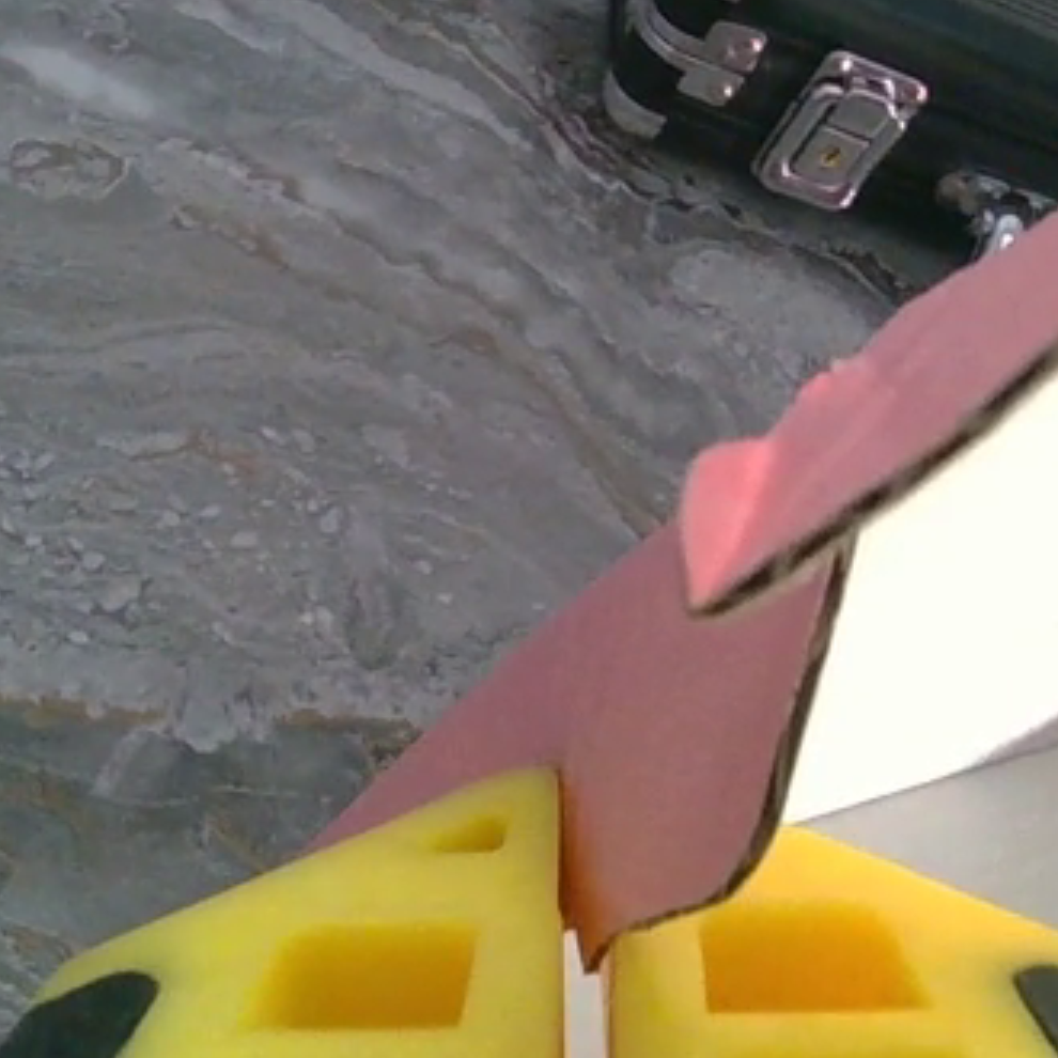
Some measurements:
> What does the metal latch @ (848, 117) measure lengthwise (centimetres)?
3.8 cm
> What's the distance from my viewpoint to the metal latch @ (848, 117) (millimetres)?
290 mm
